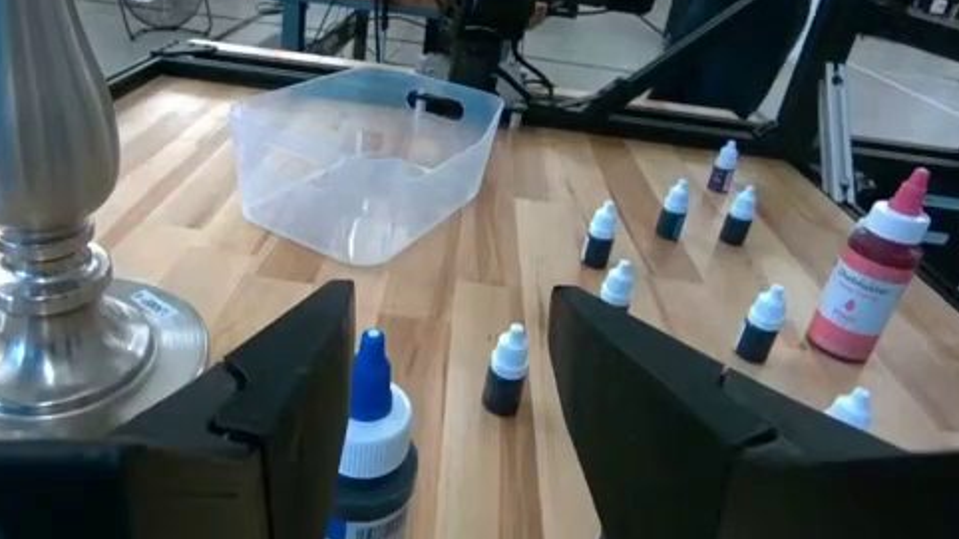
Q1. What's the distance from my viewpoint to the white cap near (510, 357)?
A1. about 31.2cm

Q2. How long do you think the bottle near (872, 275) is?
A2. about 12.3cm

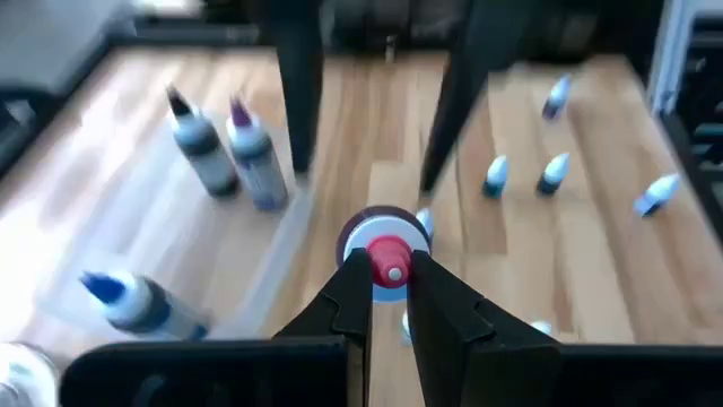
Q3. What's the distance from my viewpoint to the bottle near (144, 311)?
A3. about 22.7cm

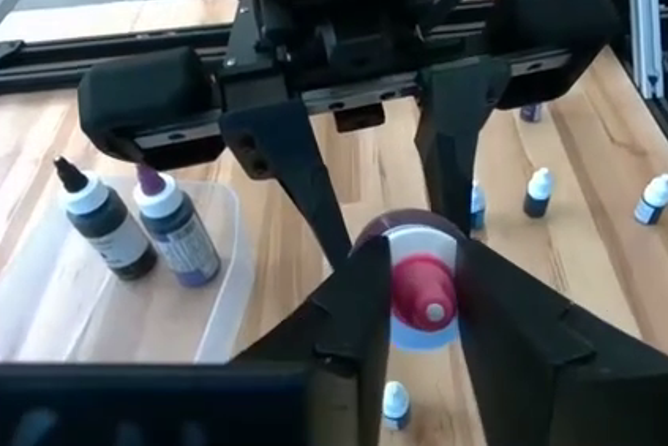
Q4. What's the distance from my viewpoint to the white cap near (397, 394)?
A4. about 30.2cm

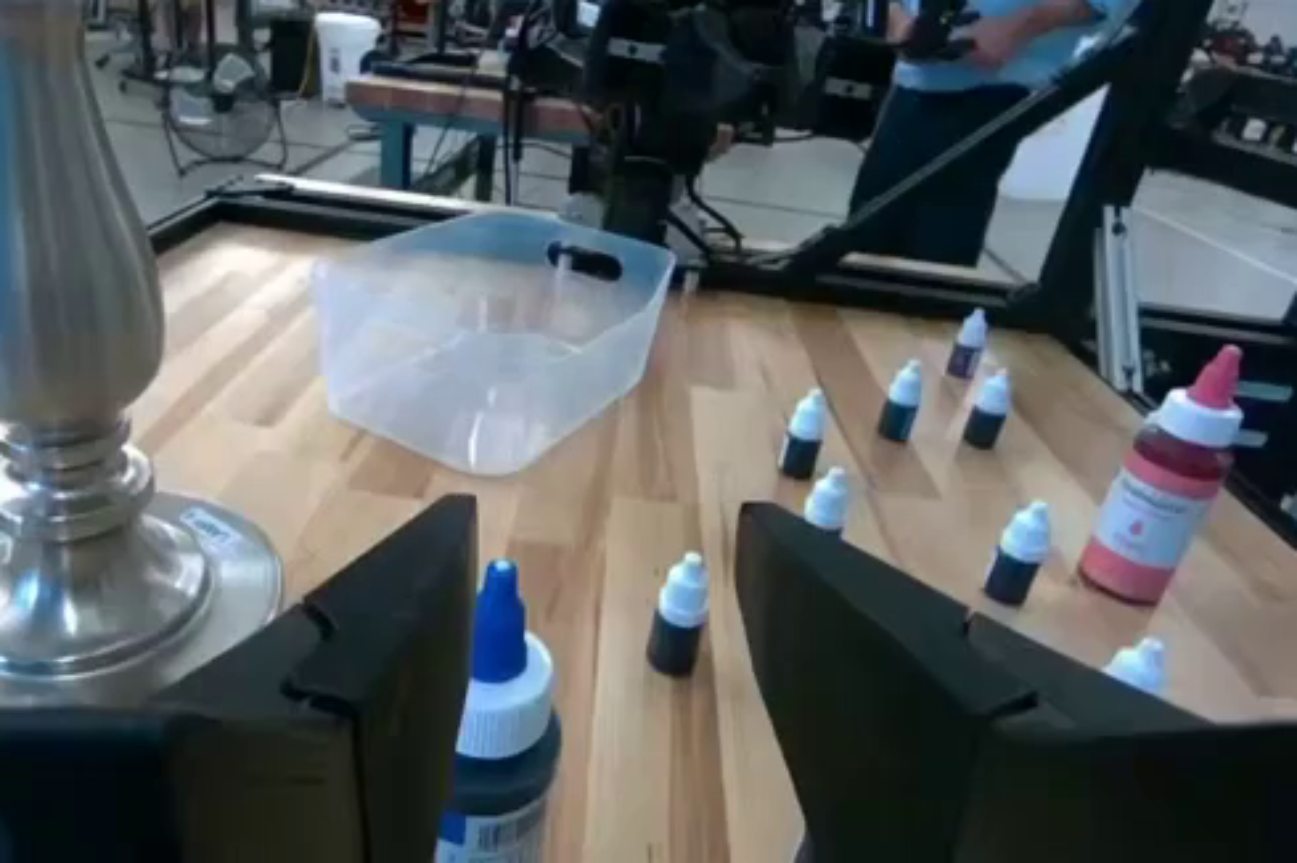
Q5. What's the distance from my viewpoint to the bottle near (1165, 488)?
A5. about 37.2cm

